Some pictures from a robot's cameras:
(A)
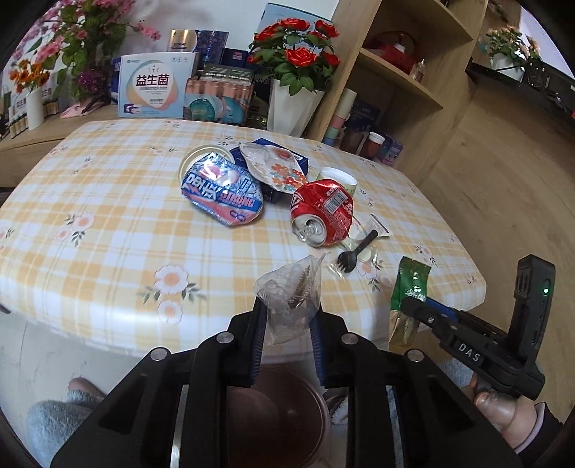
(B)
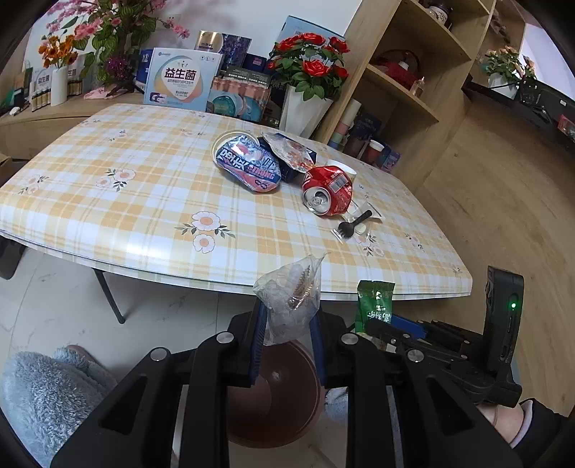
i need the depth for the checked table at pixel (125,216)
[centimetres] 22.7
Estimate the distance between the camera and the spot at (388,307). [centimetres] 21.9
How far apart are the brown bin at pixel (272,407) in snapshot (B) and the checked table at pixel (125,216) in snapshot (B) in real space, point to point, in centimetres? 58.8
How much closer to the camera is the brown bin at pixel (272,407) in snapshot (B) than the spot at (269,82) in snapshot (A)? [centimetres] 20.8
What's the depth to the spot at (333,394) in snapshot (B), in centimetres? 45.0
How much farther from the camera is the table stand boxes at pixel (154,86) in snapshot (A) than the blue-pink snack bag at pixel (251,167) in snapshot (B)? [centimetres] 12.6
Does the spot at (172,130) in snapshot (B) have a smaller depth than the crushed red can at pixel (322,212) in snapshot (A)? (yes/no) no
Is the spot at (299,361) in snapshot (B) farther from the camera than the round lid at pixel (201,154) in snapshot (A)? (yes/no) yes
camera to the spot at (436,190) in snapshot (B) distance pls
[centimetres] 81.2
